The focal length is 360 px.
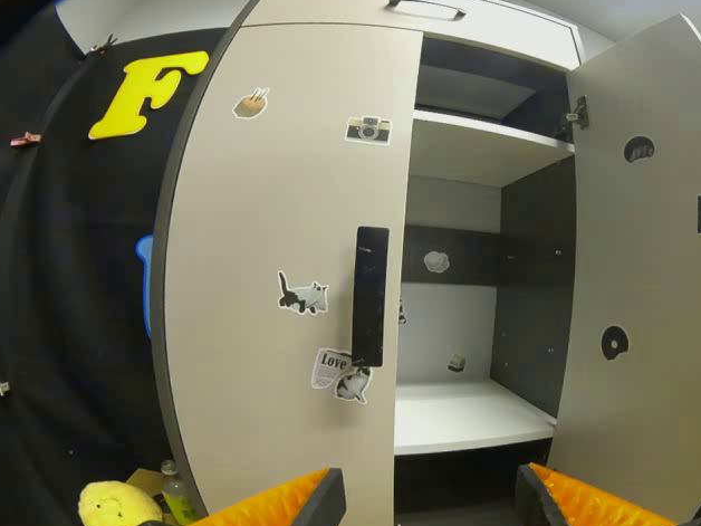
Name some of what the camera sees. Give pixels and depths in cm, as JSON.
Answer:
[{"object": "shelves", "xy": [467, 419], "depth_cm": 46.0}]

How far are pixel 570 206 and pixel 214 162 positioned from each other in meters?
0.457

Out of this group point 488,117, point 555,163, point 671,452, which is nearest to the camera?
point 671,452

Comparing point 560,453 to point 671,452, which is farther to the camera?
point 560,453

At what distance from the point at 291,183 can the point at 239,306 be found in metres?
0.153

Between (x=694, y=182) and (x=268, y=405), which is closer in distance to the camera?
(x=694, y=182)

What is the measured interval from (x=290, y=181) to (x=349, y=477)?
1.281 feet

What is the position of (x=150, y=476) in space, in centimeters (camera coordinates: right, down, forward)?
(-58.7, 60.0, 68.9)

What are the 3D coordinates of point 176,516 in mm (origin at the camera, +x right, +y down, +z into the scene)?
(-364, 498, 446)

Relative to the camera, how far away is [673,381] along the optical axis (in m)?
0.208

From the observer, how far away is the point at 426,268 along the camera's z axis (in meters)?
0.677

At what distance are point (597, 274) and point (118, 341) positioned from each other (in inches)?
36.78

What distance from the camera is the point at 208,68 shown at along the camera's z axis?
14.67 inches

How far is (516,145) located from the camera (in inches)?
17.61

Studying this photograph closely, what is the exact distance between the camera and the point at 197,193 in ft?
1.187

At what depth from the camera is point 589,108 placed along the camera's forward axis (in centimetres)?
35.8

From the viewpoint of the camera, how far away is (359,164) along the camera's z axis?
0.374 meters

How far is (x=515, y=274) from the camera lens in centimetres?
60.0
